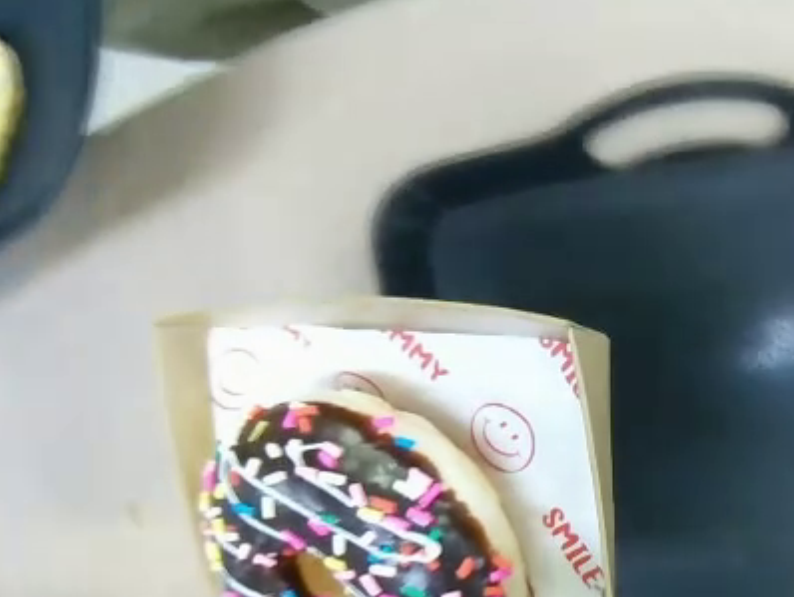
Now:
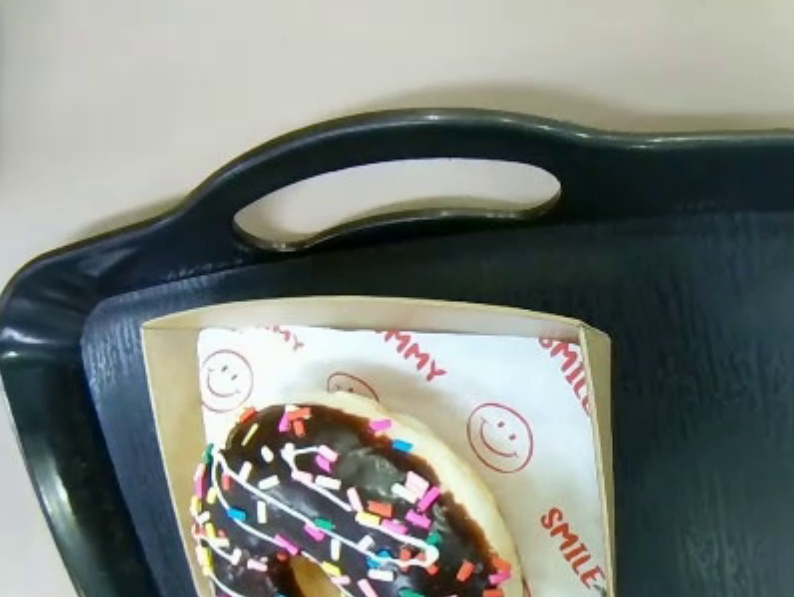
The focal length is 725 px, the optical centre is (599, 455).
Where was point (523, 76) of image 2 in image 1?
[739, 68]
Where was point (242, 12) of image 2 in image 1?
[557, 27]
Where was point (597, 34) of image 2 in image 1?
[778, 45]
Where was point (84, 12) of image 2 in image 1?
[426, 19]
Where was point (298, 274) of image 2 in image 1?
[604, 183]
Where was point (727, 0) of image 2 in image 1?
out of view
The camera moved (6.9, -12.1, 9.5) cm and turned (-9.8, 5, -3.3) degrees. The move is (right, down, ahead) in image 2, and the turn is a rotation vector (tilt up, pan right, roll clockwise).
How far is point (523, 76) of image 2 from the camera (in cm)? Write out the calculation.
Match in image 1: (739, 68)
Lens distortion: too large to triangulate
Depth by eye ≈ 16.6 cm
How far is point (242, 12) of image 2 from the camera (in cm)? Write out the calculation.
Match in image 1: (557, 27)
Lens distortion: too large to triangulate
Depth by eye ≈ 15.8 cm
